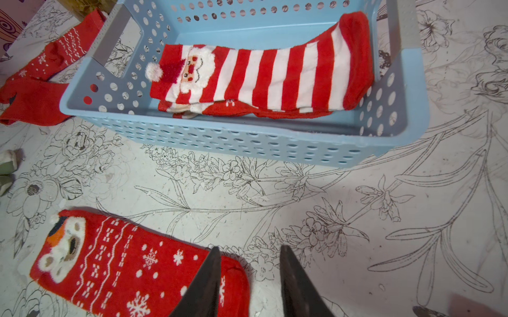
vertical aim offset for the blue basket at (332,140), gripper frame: up: 4.7 centimeters
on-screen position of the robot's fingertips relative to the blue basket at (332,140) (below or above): below
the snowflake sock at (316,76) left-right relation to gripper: right
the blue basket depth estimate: 10.9 centimeters
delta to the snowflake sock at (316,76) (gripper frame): right: 6.3 centimeters / up: 7.5 centimeters / forward: 12.3 centimeters
